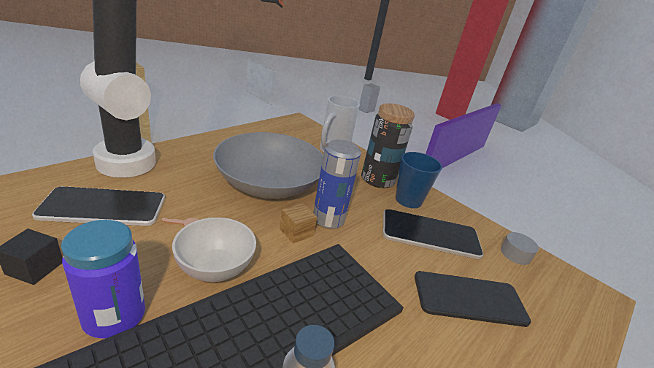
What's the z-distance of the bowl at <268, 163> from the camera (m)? 0.709 m
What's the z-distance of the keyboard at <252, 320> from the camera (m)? 0.405 m
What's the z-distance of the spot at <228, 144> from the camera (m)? 0.668 m
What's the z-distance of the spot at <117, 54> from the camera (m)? 0.526 m
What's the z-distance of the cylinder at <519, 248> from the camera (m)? 0.579 m
